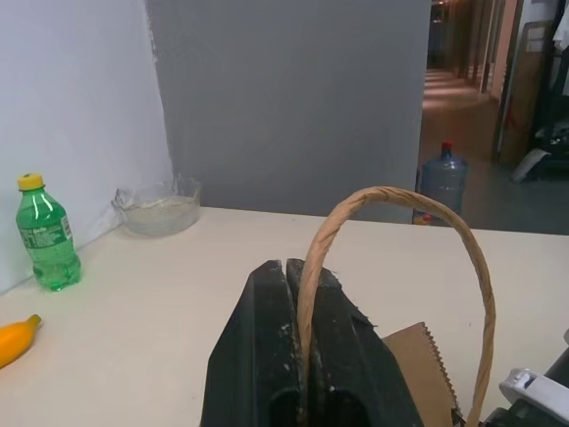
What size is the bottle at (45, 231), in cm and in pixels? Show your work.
True span: about 16.3 cm
Endpoints: (26, 174), (64, 286)
Span in pixels = sqrt((64 - 26)^2 + (286 - 174)^2) = 118 px
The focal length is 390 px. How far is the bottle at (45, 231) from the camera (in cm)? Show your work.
Distance = focal length * true span / span in pixels = 390 * 16.3 / 118 = 53.9 cm
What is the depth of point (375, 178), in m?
0.775
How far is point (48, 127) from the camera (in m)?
0.590
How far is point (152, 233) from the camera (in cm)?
67.8
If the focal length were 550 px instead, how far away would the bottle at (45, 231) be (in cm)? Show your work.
Distance = focal length * true span / span in pixels = 550 * 16.3 / 118 = 76.0 cm
